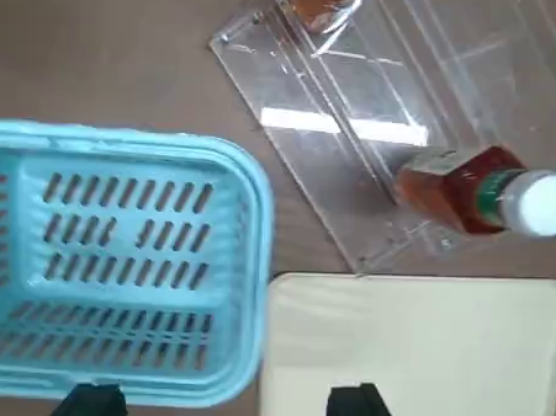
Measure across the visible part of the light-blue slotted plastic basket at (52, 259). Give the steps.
True span ≈ 22.9 cm
Opposite edges: (55, 396), (75, 126)
Span in the image = sqrt((75 - 55)^2 + (396 - 126)^2) = 271 px
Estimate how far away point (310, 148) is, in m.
0.55
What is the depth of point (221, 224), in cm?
56.1
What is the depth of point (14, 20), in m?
0.52
